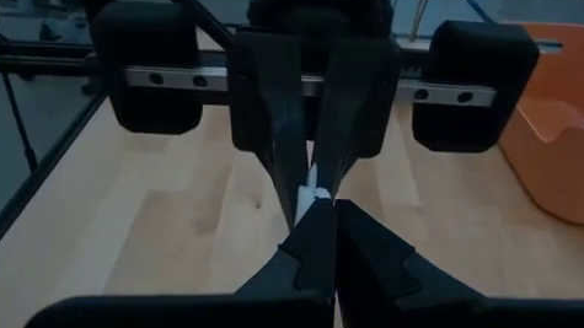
<question>the depth at the surface at 530,166?
a. 93 millimetres
b. 438 millimetres
c. 201 millimetres</question>
<answer>b. 438 millimetres</answer>
<question>Please tell me the depth of the surface at 548,32 as seen from the camera.
a. 536 millimetres
b. 261 millimetres
c. 128 millimetres
d. 62 millimetres</question>
<answer>a. 536 millimetres</answer>
<question>Taking the surface at 187,264 as the reference, how far behind it is the surface at 491,193 in depth?
a. 81 millimetres
b. 39 millimetres</question>
<answer>a. 81 millimetres</answer>
